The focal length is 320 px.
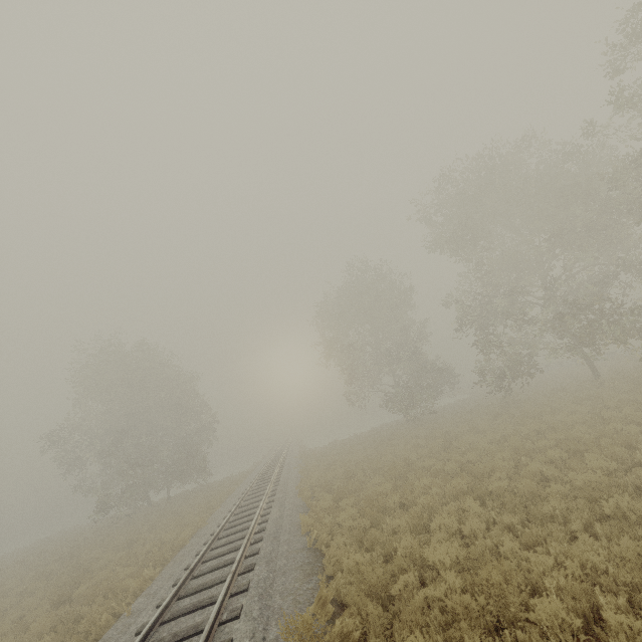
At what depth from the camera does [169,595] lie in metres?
8.00

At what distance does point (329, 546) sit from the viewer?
31.0ft

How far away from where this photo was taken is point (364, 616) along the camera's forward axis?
5.68 m

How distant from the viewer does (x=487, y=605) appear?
5308mm

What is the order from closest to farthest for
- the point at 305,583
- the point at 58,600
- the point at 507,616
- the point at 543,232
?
the point at 507,616, the point at 305,583, the point at 58,600, the point at 543,232

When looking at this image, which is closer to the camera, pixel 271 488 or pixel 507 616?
pixel 507 616

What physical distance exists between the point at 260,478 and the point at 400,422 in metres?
15.9

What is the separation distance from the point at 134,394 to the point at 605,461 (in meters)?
33.2

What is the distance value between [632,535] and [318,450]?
98.0 ft

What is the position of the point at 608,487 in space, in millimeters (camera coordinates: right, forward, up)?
(6261, 6990, -3644)

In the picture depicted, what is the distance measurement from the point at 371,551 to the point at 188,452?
2705 centimetres

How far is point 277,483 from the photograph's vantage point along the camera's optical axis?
2002 cm

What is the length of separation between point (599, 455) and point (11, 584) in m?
27.3

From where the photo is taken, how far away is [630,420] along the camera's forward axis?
11.5 metres

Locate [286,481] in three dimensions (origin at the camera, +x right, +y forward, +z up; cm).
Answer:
(-221, 2068, -1038)

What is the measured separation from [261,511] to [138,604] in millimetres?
5614

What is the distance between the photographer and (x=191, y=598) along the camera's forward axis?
26.2 ft

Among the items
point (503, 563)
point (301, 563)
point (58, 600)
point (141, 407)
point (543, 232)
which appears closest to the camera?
point (503, 563)

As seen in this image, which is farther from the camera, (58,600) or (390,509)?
(58,600)

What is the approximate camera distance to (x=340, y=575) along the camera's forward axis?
732 centimetres

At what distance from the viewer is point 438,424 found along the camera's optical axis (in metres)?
23.5

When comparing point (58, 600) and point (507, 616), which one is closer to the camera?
point (507, 616)
